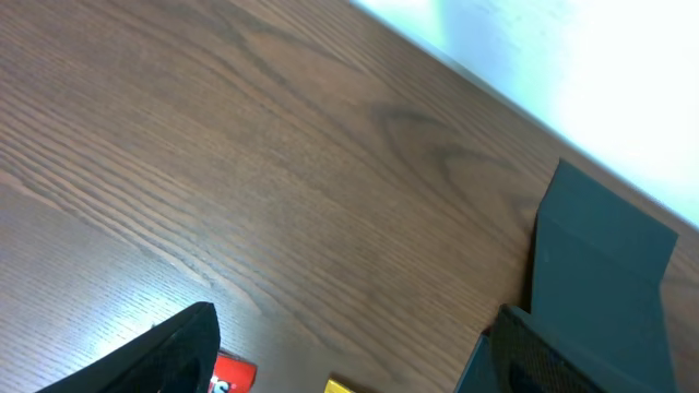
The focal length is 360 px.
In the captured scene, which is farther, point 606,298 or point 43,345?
point 606,298

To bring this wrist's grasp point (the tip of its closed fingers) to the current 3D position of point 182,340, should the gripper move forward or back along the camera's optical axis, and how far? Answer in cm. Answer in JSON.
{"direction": "back", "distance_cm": 1.8}

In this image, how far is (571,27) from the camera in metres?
0.334

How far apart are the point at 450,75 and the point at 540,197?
0.187 m

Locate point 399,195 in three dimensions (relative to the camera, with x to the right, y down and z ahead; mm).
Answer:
(54, -1, 409)

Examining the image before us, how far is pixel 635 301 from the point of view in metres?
0.427

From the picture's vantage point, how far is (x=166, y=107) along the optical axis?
371 millimetres

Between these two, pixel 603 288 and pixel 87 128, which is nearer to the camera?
pixel 87 128

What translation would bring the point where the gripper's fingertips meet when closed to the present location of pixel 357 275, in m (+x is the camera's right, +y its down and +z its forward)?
(0.007, 0.054, 0.298)

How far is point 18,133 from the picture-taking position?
345mm

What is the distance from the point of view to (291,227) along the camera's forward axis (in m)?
0.384

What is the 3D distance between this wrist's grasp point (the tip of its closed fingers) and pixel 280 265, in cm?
29.7

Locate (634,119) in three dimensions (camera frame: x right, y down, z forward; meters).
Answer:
(0.311, -0.085, 0.387)

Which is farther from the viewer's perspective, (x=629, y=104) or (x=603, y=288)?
(x=603, y=288)

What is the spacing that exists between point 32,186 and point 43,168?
1.9 cm

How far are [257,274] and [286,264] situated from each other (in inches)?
1.26

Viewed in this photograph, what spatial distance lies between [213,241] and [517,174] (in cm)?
36.3

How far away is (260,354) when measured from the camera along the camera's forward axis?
14.52 inches

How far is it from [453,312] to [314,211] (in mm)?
199

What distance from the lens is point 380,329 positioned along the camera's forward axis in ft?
1.289

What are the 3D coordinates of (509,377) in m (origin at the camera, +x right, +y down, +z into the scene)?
(0.038, 0.043, 0.085)

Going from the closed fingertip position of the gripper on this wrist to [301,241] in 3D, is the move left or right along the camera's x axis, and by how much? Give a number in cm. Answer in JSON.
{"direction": "left", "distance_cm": 5.4}

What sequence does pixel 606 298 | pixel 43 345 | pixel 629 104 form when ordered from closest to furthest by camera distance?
pixel 43 345
pixel 629 104
pixel 606 298

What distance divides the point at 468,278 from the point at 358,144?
7.96 inches

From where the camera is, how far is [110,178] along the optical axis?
356 mm

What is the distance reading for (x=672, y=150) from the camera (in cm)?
39.6

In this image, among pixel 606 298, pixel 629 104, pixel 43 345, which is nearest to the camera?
pixel 43 345
